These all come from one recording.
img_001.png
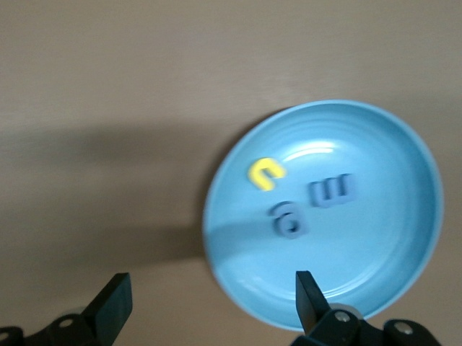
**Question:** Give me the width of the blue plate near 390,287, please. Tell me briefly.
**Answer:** That'd be about 19.8 cm.

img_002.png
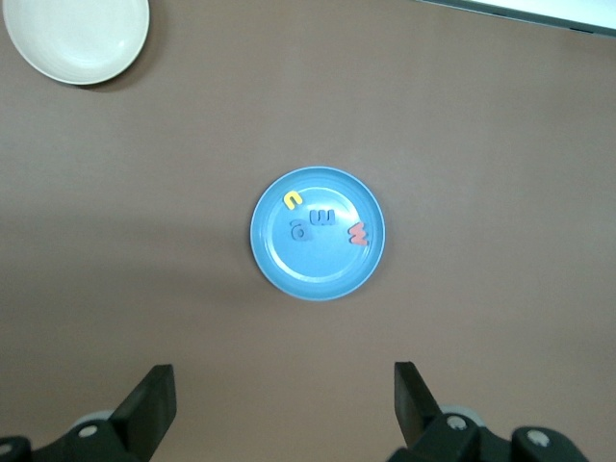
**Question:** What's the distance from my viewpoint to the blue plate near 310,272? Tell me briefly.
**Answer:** Roughly 56.5 cm.

